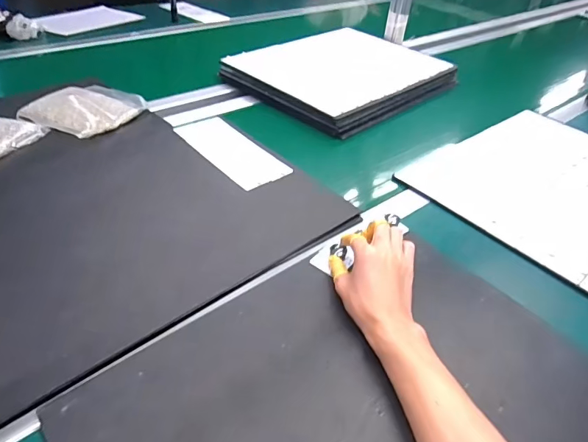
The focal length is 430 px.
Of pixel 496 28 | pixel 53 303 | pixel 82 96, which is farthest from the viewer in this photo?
pixel 496 28

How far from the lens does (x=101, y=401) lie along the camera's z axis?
1.311ft

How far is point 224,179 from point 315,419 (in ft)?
1.273

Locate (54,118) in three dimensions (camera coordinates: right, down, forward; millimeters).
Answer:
(-428, -183, 762)

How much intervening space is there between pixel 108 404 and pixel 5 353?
0.116 m

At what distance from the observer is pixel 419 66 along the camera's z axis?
1.057 meters

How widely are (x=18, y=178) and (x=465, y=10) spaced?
212.7 centimetres

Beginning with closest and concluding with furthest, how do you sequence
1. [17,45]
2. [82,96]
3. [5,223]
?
[5,223]
[82,96]
[17,45]

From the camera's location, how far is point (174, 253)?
1.856 feet

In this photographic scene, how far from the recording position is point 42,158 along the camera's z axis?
687 mm

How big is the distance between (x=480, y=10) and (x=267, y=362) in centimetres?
230.1

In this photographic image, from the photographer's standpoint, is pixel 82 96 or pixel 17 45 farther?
pixel 17 45

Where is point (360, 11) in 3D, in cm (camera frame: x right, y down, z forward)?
(38.0, -118.7, 242.2)

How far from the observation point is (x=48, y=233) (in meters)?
0.569

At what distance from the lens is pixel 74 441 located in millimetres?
371

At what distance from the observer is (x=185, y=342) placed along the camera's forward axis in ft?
1.485

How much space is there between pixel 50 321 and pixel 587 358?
58.1 centimetres

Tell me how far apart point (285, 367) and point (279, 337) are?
3.5cm

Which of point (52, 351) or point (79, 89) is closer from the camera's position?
point (52, 351)

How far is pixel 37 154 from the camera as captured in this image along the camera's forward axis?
0.694 m

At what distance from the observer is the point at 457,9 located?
6.791ft

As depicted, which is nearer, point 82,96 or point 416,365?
point 416,365

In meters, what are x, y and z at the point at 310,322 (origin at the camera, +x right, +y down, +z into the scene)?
(0.019, 0.114, 0.486)
